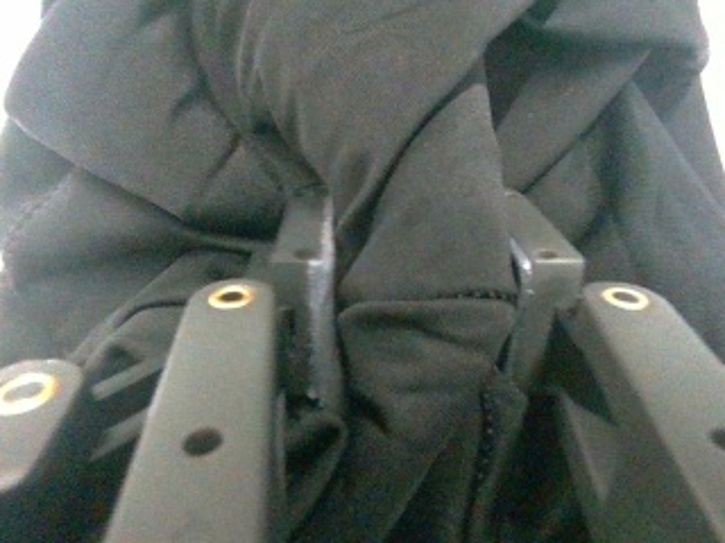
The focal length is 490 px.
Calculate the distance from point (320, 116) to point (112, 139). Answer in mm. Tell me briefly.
The estimated distance from point (112, 139) to point (320, 116) is 46 millimetres.

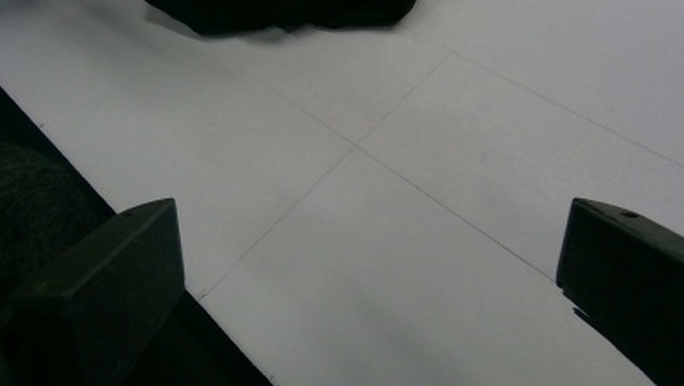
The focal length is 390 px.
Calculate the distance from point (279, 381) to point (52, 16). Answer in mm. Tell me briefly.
The estimated distance from point (52, 16) to point (279, 381) is 301 millimetres.

